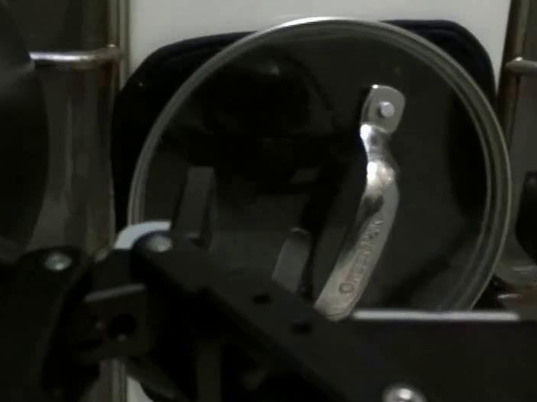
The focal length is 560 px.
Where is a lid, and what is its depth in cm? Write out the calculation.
Location: (333, 116)
Endpoints: (181, 85), (504, 236)
Size in the image = √((504 - 181)² + (236 - 85)²) = 357 px
Real size ≈ 16.7 cm
Distance from the camera = focal length · real size / size in the image = 560 · 16.7 / 357 = 26.2 cm
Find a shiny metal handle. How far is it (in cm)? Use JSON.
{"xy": [360, 252], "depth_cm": 20.3}
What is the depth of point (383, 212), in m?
0.210
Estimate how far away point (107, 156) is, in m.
0.249
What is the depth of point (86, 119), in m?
0.246
